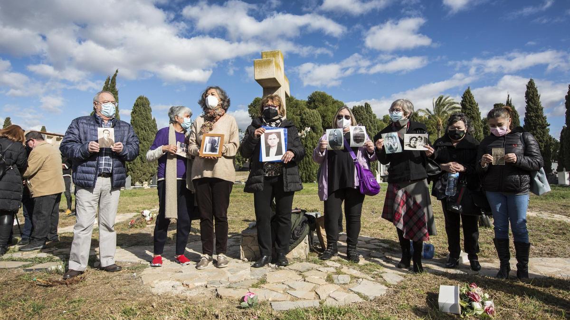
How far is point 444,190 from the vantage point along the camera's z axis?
165 inches

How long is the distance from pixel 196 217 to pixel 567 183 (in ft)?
84.0

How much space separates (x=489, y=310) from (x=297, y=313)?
59.7 inches

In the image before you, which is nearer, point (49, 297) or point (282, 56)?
point (49, 297)

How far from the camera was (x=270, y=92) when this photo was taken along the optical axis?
219 inches

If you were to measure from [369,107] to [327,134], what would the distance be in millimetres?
30109

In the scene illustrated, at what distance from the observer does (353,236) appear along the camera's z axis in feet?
14.6

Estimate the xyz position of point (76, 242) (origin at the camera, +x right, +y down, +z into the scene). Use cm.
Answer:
(-243, 96, 396)

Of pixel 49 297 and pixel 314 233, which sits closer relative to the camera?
pixel 49 297

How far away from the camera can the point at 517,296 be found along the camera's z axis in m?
3.07

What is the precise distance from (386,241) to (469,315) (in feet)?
9.76

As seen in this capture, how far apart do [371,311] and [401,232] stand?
61.9 inches

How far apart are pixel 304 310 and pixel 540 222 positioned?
22.5ft

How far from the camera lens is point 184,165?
448 cm

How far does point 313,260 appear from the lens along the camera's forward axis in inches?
174

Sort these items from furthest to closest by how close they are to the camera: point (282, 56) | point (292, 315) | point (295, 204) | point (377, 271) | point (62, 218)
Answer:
point (295, 204)
point (62, 218)
point (282, 56)
point (377, 271)
point (292, 315)

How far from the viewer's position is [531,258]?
4.58 meters

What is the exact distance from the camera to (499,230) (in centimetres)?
378

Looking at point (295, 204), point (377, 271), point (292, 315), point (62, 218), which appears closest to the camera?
point (292, 315)

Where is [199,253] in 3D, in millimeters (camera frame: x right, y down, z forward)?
(-1288, 1414, 5148)

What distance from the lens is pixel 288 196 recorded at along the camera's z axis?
4.18 m

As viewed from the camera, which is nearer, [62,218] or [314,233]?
[314,233]

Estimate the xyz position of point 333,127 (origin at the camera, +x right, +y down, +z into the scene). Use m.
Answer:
(0.65, -0.44, 4.62)
